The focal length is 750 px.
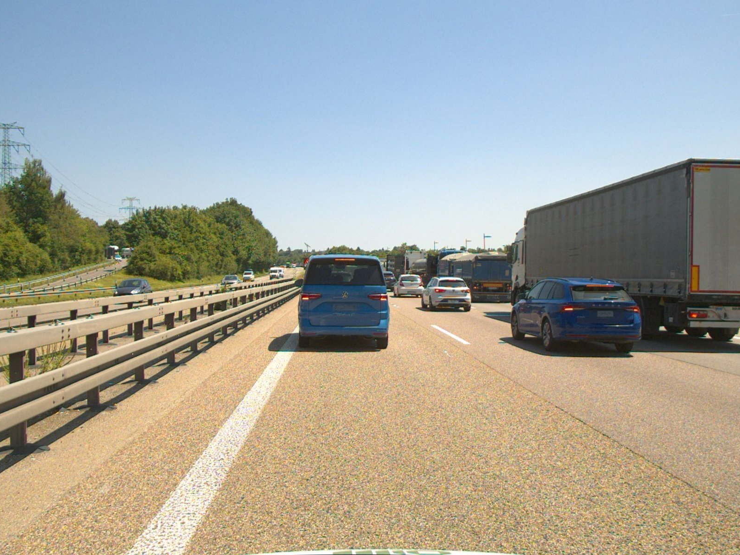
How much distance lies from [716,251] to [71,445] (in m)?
13.9

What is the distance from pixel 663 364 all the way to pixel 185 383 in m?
8.47

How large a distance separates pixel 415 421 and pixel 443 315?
21517 mm

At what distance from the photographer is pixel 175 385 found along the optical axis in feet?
34.0

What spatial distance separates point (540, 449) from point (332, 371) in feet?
18.9

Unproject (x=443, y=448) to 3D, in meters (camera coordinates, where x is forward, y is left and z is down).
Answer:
(6.69, -0.65, 1.45)

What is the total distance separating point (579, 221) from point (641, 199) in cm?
464

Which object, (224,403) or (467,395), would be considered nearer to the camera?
(224,403)

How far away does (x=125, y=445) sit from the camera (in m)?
6.79

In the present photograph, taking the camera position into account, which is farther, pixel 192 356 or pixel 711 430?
pixel 192 356

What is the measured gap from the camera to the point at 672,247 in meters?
17.1

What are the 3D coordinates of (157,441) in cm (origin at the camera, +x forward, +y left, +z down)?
(694, 199, 146)

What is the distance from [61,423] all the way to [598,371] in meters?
8.42

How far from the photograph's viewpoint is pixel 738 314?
16384 mm

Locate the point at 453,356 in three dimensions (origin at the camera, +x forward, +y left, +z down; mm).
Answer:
(14476, -1618, 1450)

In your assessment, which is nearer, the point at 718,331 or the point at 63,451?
the point at 63,451

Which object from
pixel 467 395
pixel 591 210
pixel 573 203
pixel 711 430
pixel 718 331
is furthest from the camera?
pixel 573 203

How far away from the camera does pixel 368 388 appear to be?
10.2 metres

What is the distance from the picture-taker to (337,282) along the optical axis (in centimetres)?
1471

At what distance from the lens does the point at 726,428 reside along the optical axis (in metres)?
7.82

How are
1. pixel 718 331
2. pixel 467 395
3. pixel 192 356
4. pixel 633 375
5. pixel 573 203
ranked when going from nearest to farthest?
pixel 467 395 < pixel 633 375 < pixel 192 356 < pixel 718 331 < pixel 573 203

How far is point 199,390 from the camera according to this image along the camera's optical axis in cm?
993

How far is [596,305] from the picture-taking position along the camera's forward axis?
14.3m
